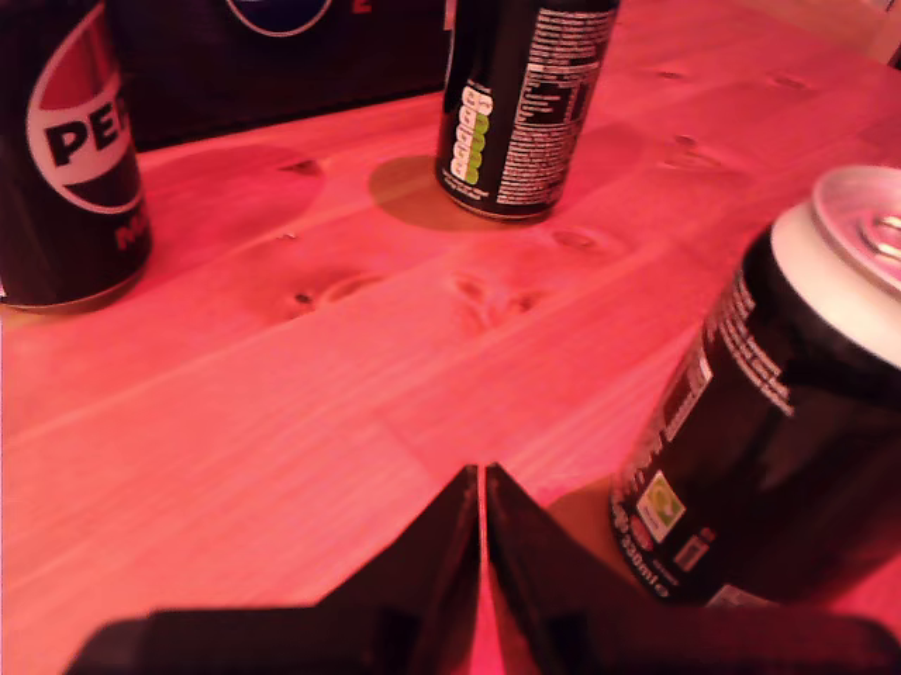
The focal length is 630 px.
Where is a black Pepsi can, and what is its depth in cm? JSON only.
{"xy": [527, 56], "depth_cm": 24.8}
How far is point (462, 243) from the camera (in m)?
0.289
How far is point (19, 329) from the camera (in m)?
0.215
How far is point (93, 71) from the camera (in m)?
0.182
